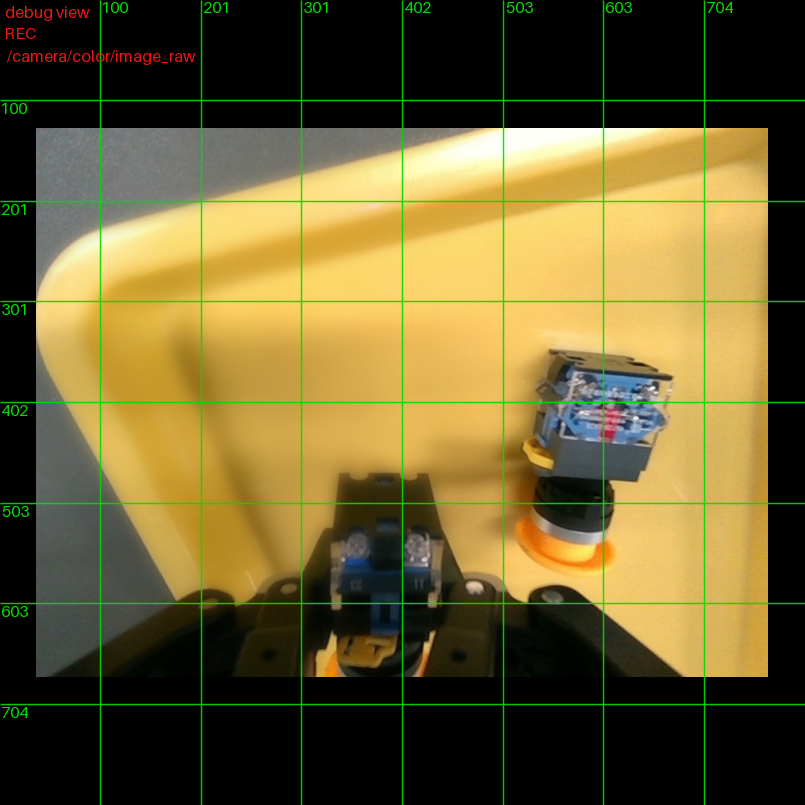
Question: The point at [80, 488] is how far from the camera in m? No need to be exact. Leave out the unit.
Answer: 0.19

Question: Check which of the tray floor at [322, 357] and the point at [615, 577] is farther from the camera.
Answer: point at [615, 577]

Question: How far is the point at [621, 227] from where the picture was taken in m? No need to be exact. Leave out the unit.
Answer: 0.15

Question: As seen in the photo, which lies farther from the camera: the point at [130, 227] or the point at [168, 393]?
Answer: point at [168, 393]

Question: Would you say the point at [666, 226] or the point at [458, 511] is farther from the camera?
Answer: point at [458, 511]

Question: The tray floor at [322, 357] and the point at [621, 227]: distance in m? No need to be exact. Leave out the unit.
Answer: 0.12

